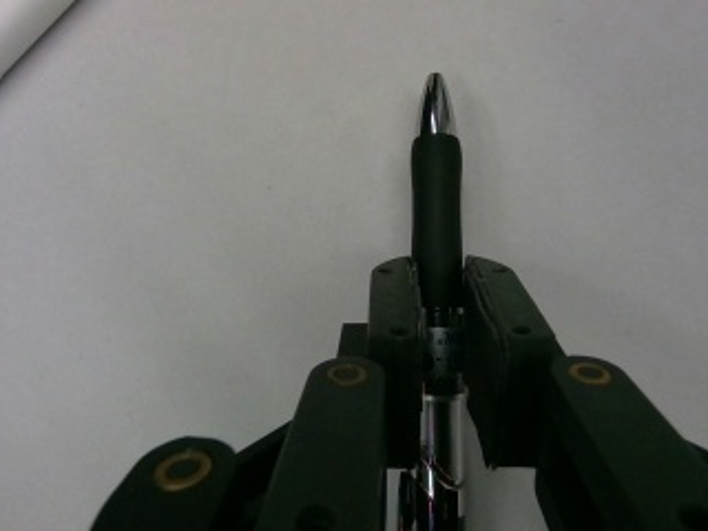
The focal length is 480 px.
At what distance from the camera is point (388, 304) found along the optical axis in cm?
8.0

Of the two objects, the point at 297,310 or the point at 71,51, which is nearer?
the point at 297,310

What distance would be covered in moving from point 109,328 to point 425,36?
0.372 feet

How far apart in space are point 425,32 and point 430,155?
0.178 feet

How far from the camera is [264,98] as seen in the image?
132 mm

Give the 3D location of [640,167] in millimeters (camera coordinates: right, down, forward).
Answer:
(70, -24, 112)

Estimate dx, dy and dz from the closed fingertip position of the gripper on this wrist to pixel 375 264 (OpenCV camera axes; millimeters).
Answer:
(-13, -7, 9)

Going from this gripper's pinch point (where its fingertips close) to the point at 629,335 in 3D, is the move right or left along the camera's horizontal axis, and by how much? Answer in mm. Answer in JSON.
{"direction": "right", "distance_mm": 46}

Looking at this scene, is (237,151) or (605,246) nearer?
(605,246)

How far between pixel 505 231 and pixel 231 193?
0.07 meters

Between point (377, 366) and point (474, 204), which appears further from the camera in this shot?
point (474, 204)

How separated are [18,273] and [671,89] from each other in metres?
0.18

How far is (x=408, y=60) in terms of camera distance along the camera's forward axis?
0.414ft

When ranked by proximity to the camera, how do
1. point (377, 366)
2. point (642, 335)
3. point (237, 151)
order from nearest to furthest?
point (377, 366)
point (642, 335)
point (237, 151)

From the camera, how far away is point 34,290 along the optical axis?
136mm

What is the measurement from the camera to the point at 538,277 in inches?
4.44

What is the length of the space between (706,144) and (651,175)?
1.6 cm

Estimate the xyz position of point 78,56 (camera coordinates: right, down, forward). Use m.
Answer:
(-0.079, -0.060, 0.145)

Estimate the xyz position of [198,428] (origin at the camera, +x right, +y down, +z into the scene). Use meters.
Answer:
(-0.038, 0.040, 0.123)

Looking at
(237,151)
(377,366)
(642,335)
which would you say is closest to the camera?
(377,366)

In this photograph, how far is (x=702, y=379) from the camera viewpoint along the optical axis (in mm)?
103

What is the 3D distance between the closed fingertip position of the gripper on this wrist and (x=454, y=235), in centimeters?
2.4

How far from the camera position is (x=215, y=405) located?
0.12 metres

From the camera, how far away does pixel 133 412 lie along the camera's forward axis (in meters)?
0.13

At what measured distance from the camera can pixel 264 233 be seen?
0.13m

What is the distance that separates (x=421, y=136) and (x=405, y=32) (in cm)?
5.0

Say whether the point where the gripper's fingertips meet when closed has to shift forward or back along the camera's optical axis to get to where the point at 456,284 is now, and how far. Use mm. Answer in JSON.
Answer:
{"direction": "back", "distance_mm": 23}
